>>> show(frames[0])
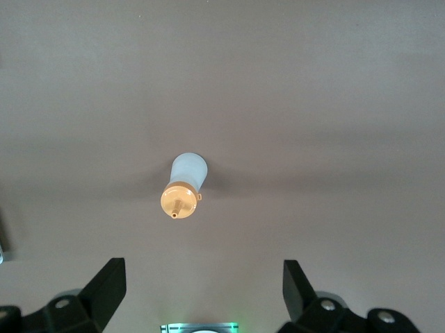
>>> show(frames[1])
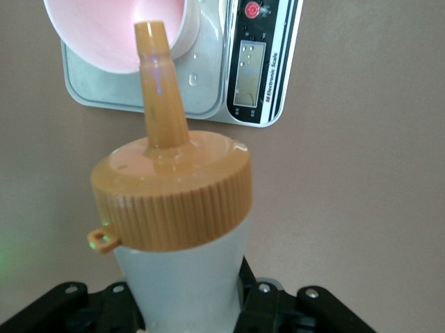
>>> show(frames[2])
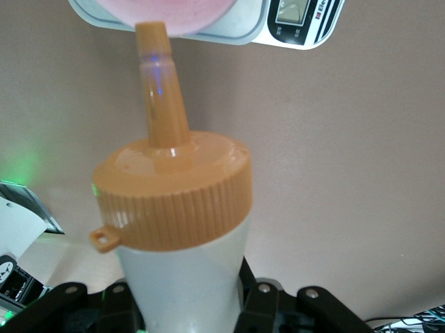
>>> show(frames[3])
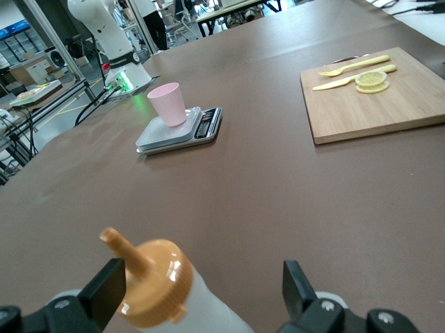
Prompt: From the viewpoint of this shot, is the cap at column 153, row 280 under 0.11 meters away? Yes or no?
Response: No.

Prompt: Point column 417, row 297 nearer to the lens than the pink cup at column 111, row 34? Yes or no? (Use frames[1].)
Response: No.

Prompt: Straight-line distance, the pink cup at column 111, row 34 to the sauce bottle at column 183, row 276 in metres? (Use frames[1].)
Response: My estimate is 0.165 meters.

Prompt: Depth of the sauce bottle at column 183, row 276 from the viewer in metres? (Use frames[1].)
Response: Looks like 0.084 meters.

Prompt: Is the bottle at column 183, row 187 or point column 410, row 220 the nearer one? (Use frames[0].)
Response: It looks like the bottle at column 183, row 187 is nearer.

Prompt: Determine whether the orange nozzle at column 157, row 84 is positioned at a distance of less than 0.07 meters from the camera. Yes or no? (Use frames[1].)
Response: No.

